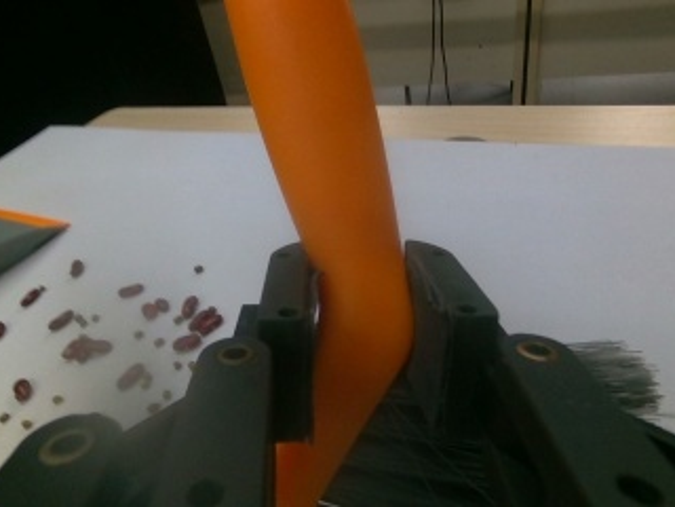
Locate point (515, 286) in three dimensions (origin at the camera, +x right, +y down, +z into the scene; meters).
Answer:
(0.092, 0.017, 0.241)

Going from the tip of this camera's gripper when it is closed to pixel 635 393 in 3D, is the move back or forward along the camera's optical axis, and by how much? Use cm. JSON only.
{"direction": "forward", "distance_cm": 7.6}

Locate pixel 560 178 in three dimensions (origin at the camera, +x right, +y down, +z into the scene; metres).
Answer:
(0.143, -0.048, 0.302)

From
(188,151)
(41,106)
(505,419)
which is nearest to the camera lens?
(505,419)

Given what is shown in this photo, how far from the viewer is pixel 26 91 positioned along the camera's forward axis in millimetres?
1022

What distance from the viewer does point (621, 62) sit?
122.4cm

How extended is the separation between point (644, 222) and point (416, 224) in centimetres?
12.3

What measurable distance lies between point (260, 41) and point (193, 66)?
1.40m

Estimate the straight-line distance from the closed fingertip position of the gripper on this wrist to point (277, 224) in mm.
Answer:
219

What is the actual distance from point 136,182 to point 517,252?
1.119 ft

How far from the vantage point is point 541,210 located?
28.2 centimetres

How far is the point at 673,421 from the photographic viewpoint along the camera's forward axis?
6.98 inches

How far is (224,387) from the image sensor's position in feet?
0.20

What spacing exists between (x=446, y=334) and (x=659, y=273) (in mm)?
208

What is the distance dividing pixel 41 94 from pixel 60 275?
0.95 meters

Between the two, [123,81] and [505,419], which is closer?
[505,419]

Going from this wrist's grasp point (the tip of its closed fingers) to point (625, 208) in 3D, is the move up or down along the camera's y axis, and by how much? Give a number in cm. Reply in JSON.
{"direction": "up", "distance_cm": 3.2}

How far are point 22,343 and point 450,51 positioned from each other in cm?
133.7

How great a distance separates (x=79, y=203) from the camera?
1.368 feet

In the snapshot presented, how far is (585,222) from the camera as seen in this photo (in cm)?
26.6

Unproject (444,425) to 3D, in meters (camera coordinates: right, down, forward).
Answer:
(0.018, 0.028, 0.077)

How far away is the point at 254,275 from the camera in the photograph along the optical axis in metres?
0.29

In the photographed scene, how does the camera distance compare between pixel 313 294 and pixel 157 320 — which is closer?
pixel 313 294

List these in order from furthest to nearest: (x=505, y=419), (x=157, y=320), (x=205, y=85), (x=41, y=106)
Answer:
(x=205, y=85), (x=41, y=106), (x=157, y=320), (x=505, y=419)

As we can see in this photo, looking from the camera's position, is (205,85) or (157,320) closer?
(157,320)

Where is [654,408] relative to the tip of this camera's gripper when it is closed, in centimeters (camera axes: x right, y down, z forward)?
(11.9, 5.4, 7.0)

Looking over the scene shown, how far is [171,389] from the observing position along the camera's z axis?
0.763 ft
